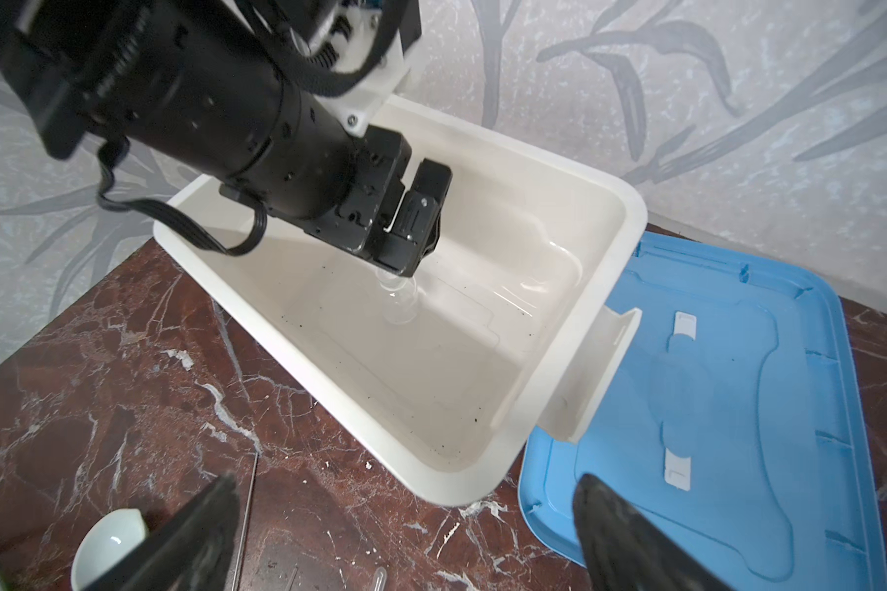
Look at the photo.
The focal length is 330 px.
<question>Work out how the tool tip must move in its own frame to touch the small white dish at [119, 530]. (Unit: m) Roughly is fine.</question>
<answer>0.26m to the left, then 0.24m down, then 0.13m forward</answer>
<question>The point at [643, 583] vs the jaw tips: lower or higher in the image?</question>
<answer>lower</answer>
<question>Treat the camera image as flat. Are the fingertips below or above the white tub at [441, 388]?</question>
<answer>below</answer>
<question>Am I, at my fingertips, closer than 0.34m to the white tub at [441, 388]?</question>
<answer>yes</answer>
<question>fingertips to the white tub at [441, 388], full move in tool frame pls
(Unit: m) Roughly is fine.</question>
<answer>0.05m to the right, then 0.15m down, then 0.21m forward</answer>
